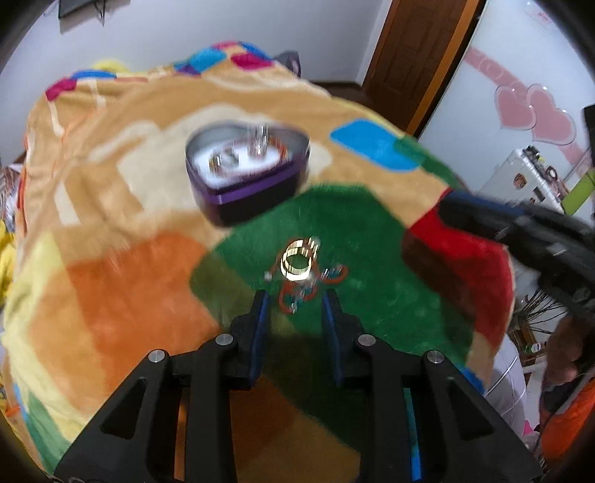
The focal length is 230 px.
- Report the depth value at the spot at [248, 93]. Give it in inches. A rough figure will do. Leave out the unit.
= 10
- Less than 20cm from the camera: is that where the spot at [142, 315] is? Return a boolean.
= true
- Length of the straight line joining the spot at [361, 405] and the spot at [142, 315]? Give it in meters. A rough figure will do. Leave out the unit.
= 0.12
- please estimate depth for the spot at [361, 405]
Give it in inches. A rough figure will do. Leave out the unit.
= 4
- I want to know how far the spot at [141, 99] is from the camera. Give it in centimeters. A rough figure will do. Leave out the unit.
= 20
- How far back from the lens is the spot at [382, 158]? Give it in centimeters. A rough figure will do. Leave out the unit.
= 22
